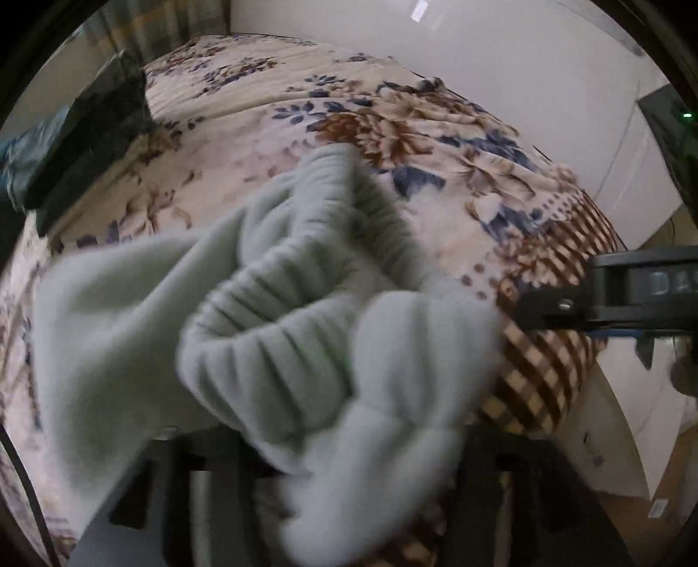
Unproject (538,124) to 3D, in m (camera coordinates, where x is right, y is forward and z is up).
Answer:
(0.324, 0.301, 0.295)

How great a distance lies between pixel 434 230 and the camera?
9.57 inches

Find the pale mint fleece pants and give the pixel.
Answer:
[279, 331]

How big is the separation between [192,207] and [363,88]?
1.143ft

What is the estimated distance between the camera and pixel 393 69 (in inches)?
16.03

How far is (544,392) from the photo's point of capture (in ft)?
0.548

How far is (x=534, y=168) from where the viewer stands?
0.287m

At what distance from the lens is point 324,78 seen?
389mm

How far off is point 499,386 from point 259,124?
1.430 ft

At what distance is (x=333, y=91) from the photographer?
1.185 ft

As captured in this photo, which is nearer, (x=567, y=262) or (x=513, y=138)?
(x=567, y=262)

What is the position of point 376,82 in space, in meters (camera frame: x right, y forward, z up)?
(0.047, 0.374, 0.392)

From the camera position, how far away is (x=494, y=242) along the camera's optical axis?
238mm

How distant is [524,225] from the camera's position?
0.805 ft

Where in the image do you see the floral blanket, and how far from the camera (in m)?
(271,130), 0.316 m

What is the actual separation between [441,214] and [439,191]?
3.4 cm

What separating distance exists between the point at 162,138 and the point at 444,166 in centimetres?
48.2

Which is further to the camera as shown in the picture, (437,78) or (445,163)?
(437,78)
